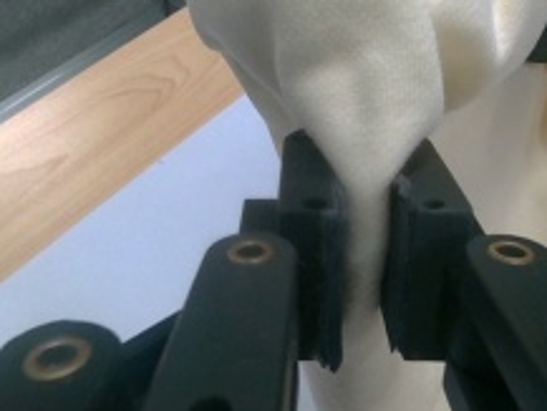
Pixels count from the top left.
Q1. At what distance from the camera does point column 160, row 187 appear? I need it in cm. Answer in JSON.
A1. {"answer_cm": 28.5}

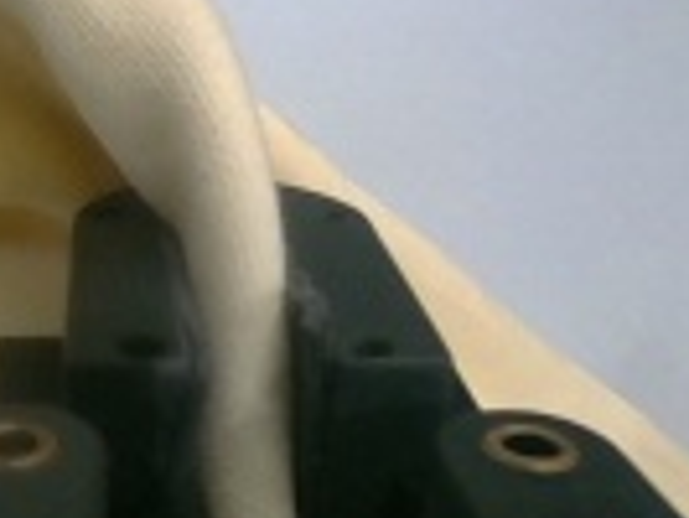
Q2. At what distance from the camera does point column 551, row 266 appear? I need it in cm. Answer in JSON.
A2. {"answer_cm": 35.2}

